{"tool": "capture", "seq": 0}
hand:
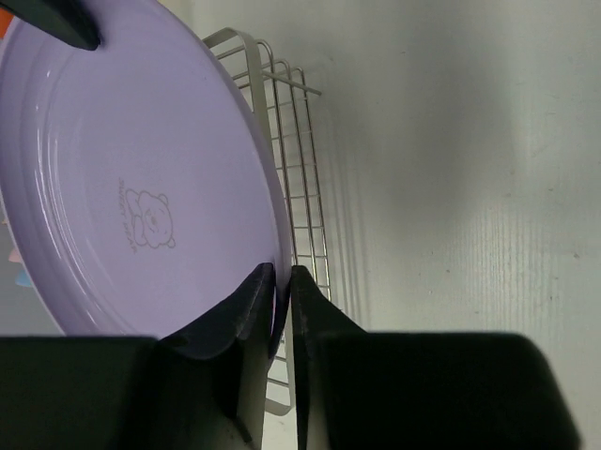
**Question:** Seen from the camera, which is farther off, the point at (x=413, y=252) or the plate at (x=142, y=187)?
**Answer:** the point at (x=413, y=252)

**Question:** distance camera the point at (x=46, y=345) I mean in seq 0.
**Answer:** about 3.3 centimeters

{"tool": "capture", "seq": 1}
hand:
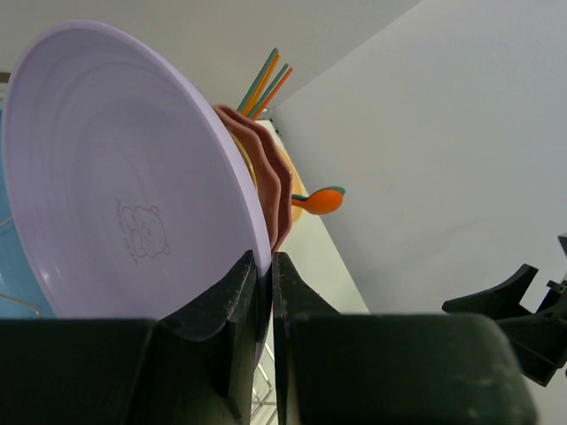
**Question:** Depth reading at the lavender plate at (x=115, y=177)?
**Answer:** about 19.7 centimeters

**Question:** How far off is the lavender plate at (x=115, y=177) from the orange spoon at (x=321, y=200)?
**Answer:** about 24.2 centimeters

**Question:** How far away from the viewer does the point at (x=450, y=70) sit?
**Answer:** about 65.2 centimeters

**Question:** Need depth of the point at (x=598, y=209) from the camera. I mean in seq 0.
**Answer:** about 23.7 centimeters

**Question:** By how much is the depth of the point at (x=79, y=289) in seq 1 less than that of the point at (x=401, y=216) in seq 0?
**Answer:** 9.0 centimeters

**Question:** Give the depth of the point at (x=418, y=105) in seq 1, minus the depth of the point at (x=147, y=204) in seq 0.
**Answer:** 50.9 centimeters

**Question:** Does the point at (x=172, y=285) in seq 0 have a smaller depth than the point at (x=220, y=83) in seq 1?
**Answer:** yes

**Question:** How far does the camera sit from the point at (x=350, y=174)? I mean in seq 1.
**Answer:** about 79.5 centimeters

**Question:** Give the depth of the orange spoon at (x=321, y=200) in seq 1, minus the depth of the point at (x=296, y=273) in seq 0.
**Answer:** 26.3 centimeters

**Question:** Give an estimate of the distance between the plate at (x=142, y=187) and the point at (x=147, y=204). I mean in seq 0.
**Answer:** about 0.9 centimeters

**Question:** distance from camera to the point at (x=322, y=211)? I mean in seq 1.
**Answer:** about 40.5 centimeters

